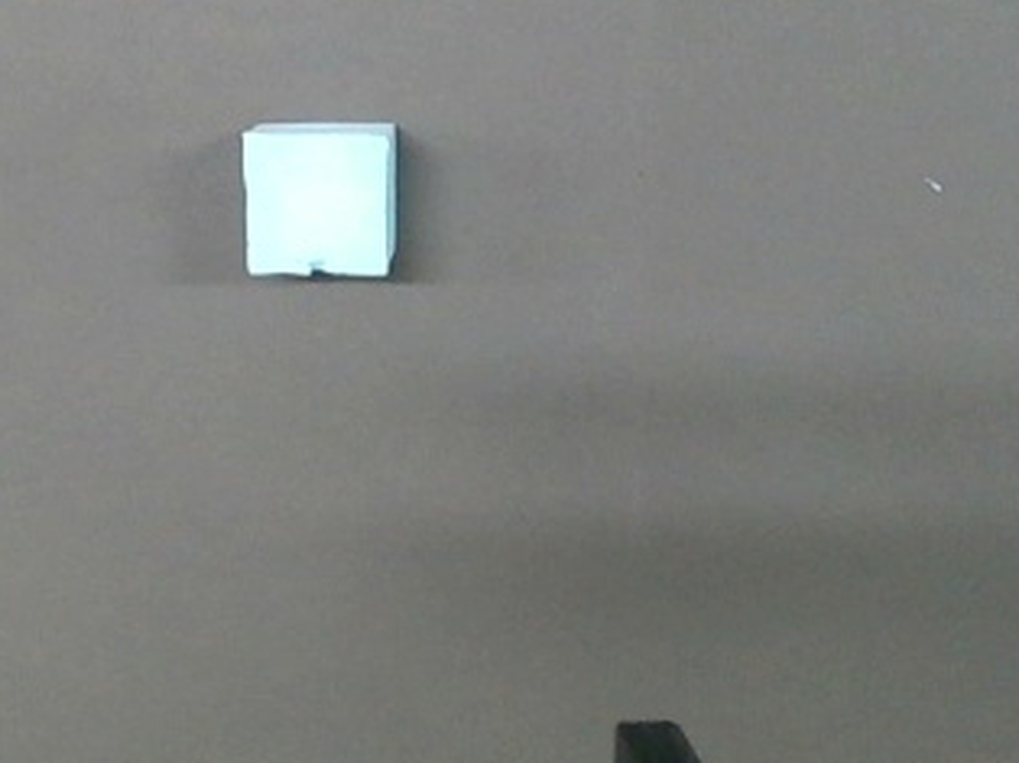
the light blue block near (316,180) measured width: 6 centimeters.
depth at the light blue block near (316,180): 52 centimeters.
